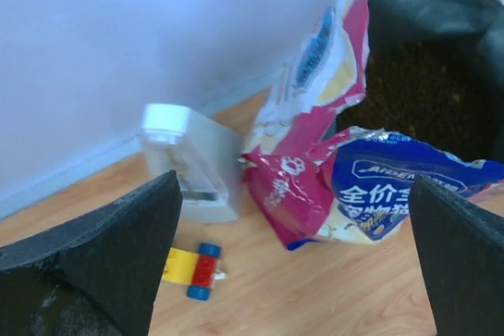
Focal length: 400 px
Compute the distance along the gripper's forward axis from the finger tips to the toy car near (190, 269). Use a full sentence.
Moving straight along its axis, the tool tip reaches the level of the toy car near (190, 269) after 6.9 cm.
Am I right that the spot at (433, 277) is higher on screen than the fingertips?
No.
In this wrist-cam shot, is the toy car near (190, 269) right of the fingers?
no
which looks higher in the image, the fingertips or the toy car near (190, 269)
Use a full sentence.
In the image, the fingertips appear higher than the toy car near (190, 269).
